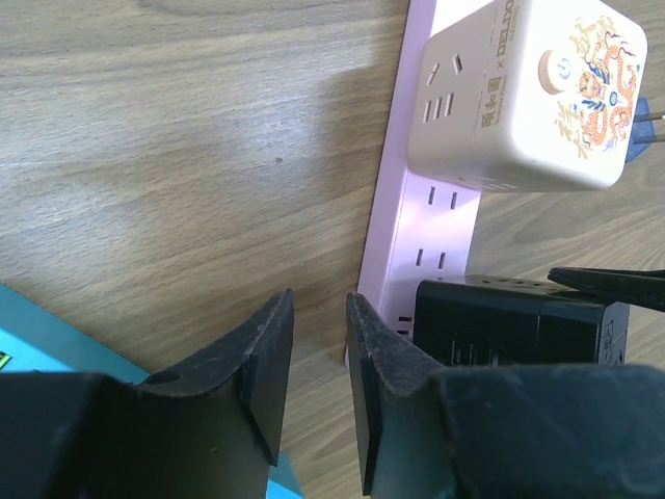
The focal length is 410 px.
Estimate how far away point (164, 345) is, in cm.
17.1
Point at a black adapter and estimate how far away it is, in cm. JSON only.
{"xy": [474, 319], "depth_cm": 14.6}
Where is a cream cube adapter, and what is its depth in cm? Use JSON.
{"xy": [530, 83], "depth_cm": 11.7}
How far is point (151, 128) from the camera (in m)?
0.157
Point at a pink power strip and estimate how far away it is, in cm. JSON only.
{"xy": [423, 217], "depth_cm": 17.9}
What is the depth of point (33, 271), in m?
0.148
